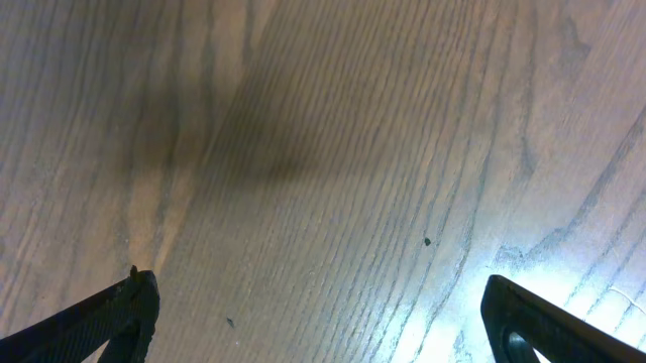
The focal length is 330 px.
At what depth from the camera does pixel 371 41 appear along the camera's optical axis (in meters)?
0.193

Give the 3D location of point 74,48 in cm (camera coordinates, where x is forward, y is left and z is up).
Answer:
(20.3, 15.4, 8.2)

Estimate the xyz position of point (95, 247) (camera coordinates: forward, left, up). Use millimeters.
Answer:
(204, 141, -42)

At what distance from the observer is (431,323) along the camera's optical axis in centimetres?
19.4

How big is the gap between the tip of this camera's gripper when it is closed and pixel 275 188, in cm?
11.0

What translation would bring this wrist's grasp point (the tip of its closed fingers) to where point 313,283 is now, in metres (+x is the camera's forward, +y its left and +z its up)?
(0.102, 0.004, -0.028)

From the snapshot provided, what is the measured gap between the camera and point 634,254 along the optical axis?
7.36 inches

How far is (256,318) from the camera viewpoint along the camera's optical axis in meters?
0.199

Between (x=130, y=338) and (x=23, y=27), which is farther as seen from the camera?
(x=23, y=27)

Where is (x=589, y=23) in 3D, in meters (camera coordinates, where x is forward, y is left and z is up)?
(0.186, -0.155, 0.090)

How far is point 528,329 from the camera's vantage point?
75 mm

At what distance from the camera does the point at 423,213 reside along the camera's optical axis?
19.3cm

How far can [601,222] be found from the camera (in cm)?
18.8

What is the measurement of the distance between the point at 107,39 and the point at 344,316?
224 millimetres

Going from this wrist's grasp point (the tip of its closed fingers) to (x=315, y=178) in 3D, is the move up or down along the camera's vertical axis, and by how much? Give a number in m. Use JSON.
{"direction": "up", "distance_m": 0.035}

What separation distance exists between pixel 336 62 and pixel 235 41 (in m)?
0.062

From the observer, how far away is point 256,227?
19.8cm

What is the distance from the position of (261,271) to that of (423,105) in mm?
138

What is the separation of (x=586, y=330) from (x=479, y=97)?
15.4cm

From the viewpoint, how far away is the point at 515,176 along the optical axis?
19.0cm

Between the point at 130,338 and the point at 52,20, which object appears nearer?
the point at 130,338

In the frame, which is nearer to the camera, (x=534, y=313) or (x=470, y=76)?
(x=534, y=313)

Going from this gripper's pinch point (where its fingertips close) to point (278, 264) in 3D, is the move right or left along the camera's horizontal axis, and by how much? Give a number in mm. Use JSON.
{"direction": "left", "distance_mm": 25}

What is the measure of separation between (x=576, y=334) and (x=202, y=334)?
0.196 meters

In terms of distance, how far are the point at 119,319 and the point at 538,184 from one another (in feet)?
0.689
